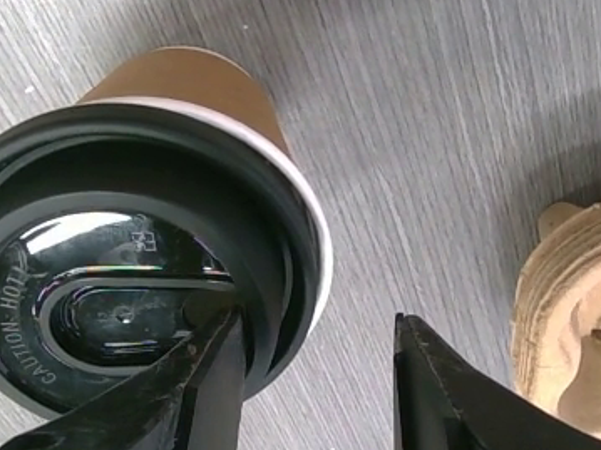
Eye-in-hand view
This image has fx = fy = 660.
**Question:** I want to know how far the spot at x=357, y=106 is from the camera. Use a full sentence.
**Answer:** The spot at x=357, y=106 has a depth from the camera of 24.2 cm.

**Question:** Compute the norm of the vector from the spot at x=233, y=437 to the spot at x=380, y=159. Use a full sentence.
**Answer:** The straight-line distance between the spot at x=233, y=437 and the spot at x=380, y=159 is 15.0 cm.

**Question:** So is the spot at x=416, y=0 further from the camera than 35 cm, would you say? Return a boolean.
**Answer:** false

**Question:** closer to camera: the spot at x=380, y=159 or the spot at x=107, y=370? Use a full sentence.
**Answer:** Of the spot at x=380, y=159 and the spot at x=107, y=370, nearest the camera position is the spot at x=107, y=370.

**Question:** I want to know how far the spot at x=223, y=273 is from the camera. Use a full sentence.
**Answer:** The spot at x=223, y=273 appears at a camera distance of 14.3 cm.

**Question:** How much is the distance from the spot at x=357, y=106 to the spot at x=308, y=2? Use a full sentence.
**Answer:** In the real scene, the spot at x=357, y=106 and the spot at x=308, y=2 are separated by 4.1 cm, point to point.

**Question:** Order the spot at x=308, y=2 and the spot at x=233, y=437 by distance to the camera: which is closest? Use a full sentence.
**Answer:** Looking at the spot at x=308, y=2 and the spot at x=233, y=437, the camera sits closer to the spot at x=233, y=437.

